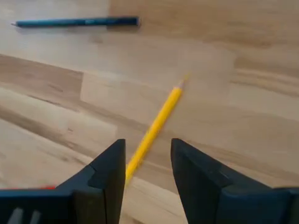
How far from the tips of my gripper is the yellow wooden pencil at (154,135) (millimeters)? 79mm.
